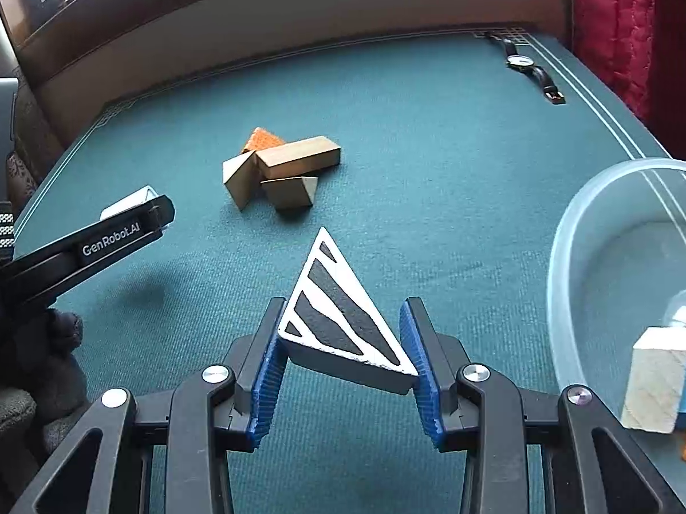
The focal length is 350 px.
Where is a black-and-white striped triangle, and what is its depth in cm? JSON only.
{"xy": [342, 319], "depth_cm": 10.0}
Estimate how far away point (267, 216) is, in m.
0.246
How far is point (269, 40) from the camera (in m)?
0.485
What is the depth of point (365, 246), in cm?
21.2
